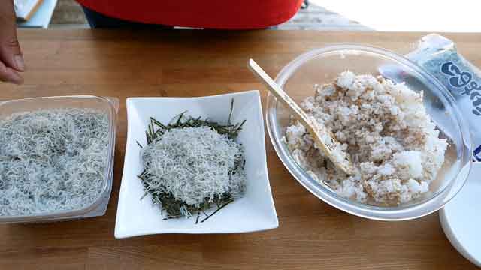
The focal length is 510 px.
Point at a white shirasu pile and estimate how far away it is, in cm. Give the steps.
Pixel: (194, 165)
Edges: (142, 157), (244, 172)
Span in the image = sqrt((244 - 142)^2 + (172 - 157)^2) = 103 px
Actual span ≈ 12.9 cm
Depth = focal length * actual span / span in the image = 510 * 12.9 / 103 = 63.9 cm
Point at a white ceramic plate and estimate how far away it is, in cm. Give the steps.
Pixel: (229, 215)
Edges: (121, 190), (264, 149)
Span in the image = sqrt((264 - 121)^2 + (190 - 149)^2) = 149 px
Actual span ≈ 18.0 cm
Depth = focal length * actual span / span in the image = 510 * 18.0 / 149 = 61.6 cm
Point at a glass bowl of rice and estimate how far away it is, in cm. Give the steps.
Pixel: (373, 185)
Edges: (278, 74), (461, 187)
Span in the image = sqrt((461 - 278)^2 + (187 - 74)^2) = 215 px
Actual span ≈ 28.1 cm
Depth = focal length * actual span / span in the image = 510 * 28.1 / 215 = 66.7 cm
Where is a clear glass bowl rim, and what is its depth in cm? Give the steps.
Pixel: (331, 195)
Edges: (276, 78), (452, 198)
Span in the image = sqrt((452 - 276)^2 + (198 - 78)^2) = 213 px
Actual span ≈ 25.6 cm
Depth = focal length * actual span / span in the image = 510 * 25.6 / 213 = 61.3 cm
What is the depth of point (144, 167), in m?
0.645
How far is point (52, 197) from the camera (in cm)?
60.7
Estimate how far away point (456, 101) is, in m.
0.725
